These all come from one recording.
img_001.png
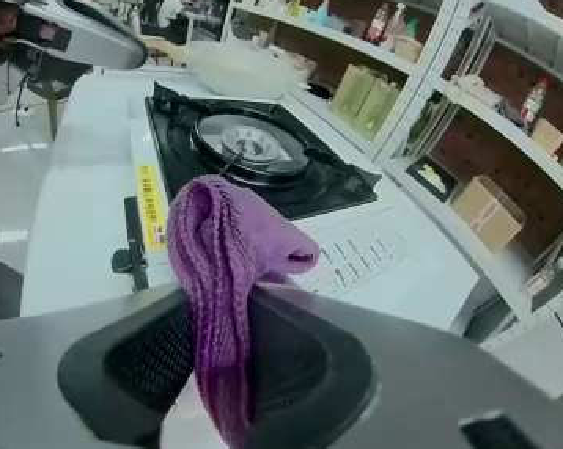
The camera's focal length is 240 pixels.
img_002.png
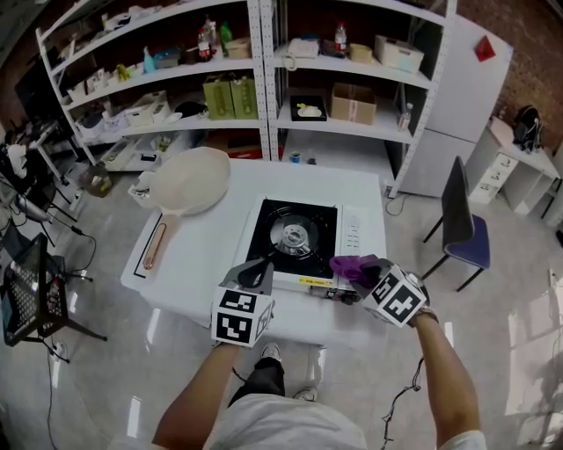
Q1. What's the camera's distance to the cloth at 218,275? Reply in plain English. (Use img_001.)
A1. Estimated at 9.2 centimetres.

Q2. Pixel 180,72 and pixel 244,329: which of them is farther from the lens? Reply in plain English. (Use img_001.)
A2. Pixel 180,72 is the more distant one.

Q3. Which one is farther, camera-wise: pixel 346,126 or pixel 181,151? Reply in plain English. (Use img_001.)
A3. That would be pixel 346,126.

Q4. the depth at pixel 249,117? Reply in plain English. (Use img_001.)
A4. It's roughly 27.9 centimetres from the lens.

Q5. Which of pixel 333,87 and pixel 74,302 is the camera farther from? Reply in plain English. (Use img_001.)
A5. The more distant is pixel 333,87.

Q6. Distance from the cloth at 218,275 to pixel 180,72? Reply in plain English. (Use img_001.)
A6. I get 65.3 centimetres.

